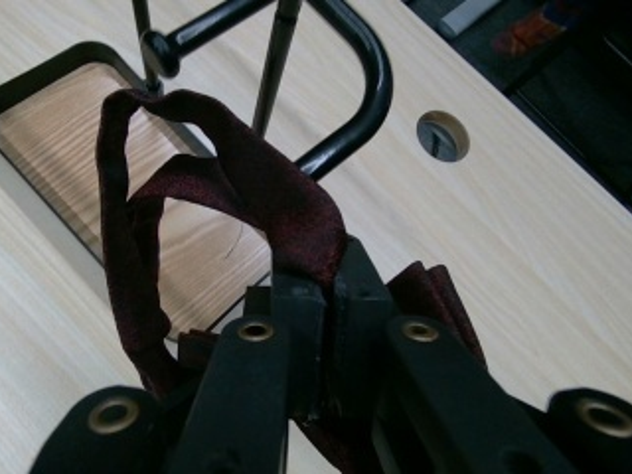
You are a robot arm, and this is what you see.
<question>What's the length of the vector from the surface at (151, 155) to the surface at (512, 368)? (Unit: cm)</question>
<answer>I'd say 29.8 centimeters.</answer>
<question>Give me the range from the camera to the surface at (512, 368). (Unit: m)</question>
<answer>0.325 meters from the camera.</answer>
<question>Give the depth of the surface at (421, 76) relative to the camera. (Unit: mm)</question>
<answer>It's roughly 386 millimeters from the lens.</answer>
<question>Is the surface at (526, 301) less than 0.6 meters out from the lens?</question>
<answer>yep</answer>
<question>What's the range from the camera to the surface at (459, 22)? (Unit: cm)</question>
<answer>Looks like 120.4 centimeters.</answer>
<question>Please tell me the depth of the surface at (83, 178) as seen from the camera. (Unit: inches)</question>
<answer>About 10.4 inches from the camera.</answer>
